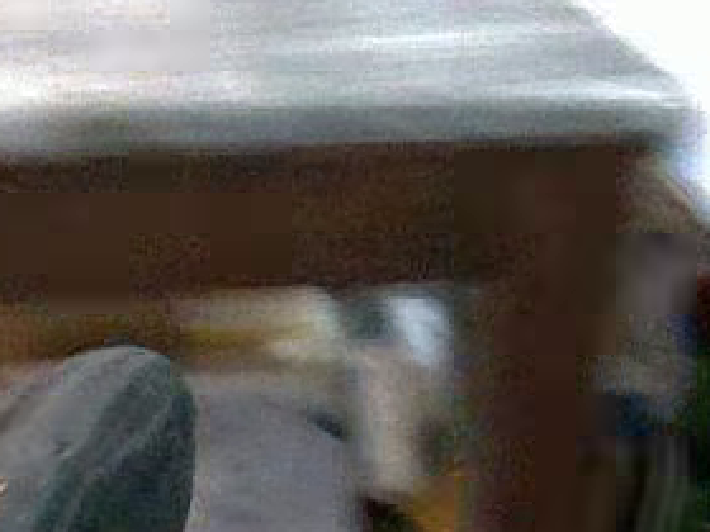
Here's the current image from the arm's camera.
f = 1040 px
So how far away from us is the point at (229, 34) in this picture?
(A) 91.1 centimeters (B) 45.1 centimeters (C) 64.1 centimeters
(B)
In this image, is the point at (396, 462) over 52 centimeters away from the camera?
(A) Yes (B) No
(A)
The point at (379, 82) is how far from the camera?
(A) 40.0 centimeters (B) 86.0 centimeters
(A)
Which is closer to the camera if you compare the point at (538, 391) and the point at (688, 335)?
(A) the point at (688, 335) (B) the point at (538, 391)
(B)
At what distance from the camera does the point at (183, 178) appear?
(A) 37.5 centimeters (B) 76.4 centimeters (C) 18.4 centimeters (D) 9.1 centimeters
(A)
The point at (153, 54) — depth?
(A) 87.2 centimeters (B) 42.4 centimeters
(B)
